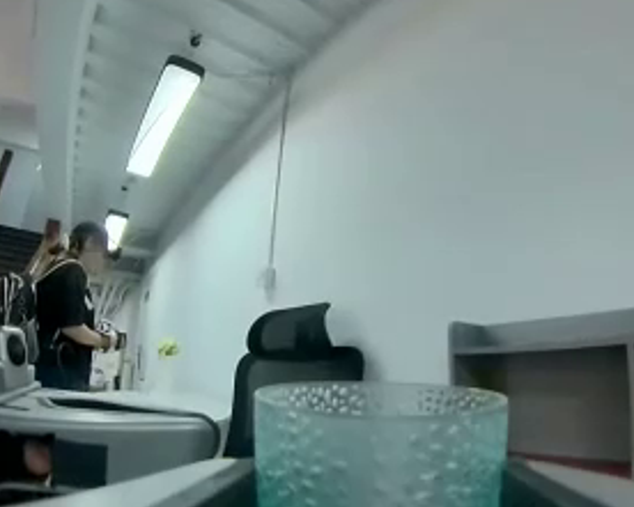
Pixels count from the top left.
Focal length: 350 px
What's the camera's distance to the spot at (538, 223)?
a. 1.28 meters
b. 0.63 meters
b.

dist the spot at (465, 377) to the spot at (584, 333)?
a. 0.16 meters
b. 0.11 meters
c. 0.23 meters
c.

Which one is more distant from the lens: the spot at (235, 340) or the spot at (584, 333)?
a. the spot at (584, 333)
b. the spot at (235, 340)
b.

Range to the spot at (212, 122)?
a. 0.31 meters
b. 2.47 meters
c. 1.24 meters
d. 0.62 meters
b.

